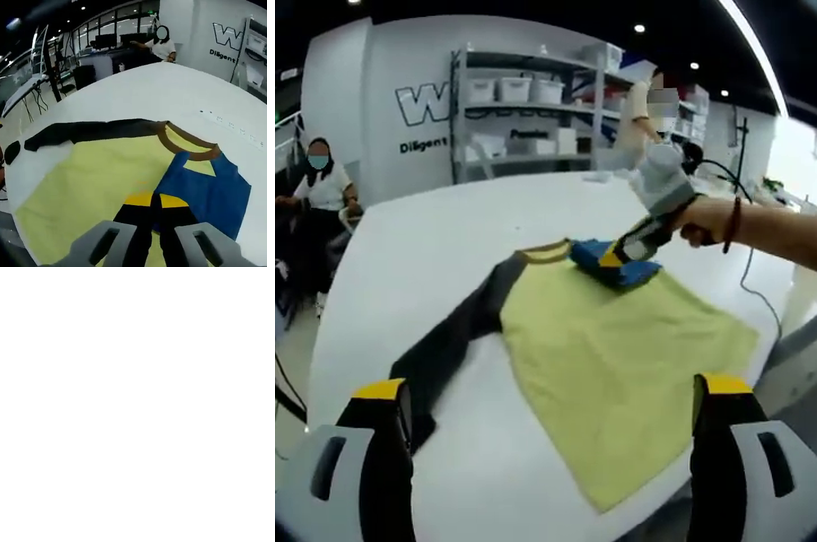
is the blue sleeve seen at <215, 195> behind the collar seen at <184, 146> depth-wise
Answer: No.
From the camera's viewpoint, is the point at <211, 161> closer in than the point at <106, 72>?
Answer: Yes.
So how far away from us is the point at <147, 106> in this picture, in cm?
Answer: 32.1
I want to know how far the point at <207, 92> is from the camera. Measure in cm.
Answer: 39.8
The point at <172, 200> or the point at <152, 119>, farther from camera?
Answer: point at <152, 119>
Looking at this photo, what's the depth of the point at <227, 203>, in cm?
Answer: 11.5
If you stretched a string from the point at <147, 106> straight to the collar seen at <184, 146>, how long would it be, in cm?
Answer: 16.1
